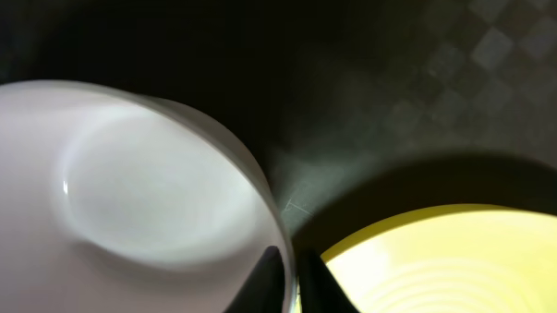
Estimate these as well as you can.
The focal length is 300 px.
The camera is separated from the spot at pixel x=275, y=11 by 0.11 meters.
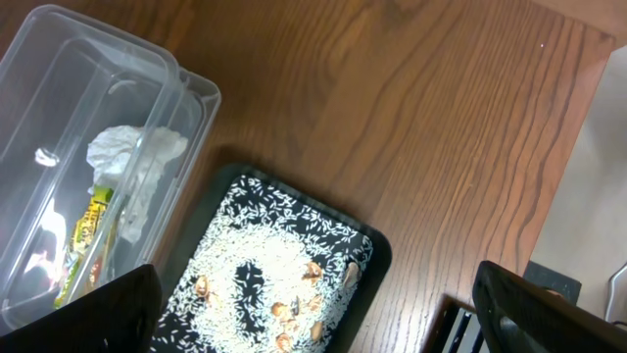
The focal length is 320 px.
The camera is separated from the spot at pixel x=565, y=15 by 0.36 meters.
